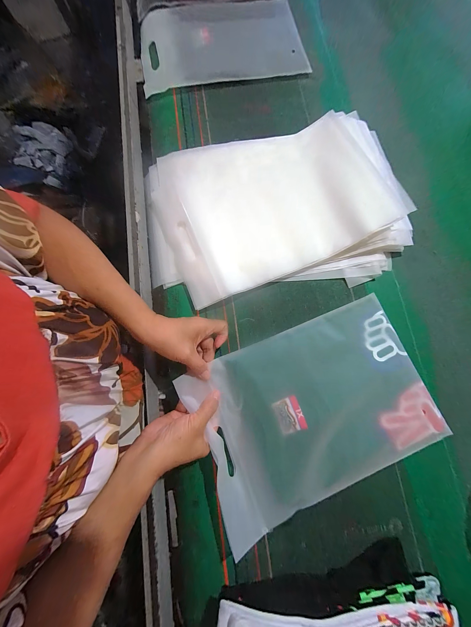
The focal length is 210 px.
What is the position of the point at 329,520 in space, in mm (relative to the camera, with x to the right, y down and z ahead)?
(143, 316, 319)

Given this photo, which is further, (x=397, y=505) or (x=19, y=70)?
(x=19, y=70)

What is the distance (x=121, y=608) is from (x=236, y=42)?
2263mm

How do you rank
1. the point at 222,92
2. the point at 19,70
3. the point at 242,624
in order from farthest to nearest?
the point at 19,70
the point at 222,92
the point at 242,624

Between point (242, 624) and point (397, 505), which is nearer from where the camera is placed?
point (242, 624)

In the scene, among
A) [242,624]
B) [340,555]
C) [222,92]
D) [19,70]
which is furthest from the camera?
[19,70]

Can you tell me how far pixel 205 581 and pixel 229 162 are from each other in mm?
675

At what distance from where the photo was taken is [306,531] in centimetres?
31.1

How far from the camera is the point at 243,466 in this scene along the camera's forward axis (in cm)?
30.1

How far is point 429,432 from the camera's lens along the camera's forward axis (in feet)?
1.06

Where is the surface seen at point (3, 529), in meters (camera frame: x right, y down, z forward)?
(-0.168, 0.157, 0.152)

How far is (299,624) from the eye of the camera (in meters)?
0.23

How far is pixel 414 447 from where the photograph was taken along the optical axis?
0.32 meters

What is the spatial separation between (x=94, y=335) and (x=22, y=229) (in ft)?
0.45

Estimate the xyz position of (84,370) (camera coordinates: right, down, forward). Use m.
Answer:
(-0.167, 0.063, 0.231)

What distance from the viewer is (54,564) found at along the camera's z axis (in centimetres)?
20.1

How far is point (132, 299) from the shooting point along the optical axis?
0.933ft

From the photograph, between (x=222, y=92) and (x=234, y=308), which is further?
(x=222, y=92)

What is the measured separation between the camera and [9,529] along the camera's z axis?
15.5cm

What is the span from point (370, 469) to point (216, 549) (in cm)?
25.3

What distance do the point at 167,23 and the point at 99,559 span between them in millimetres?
980

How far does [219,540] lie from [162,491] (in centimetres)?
10.7

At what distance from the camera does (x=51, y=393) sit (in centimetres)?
19.7
